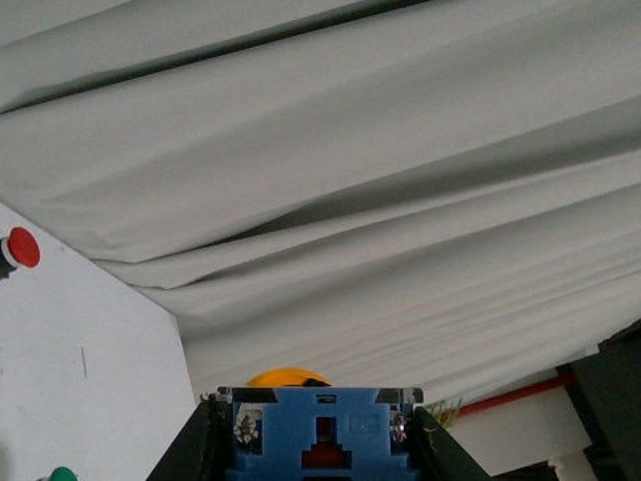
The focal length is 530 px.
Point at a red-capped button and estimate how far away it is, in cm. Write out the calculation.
Pixel: (24, 248)
Edge pixels: (9, 233), (38, 262)
Size in pixels = sqrt((38 - 9)**2 + (262 - 233)**2) = 41 px
Actual size ~ 3.6 cm
Depth = focal length * actual size / size in pixels = 530 * 3.6 / 41 = 46.5 cm
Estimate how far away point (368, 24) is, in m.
0.439
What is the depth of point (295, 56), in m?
0.455
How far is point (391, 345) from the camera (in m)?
1.155
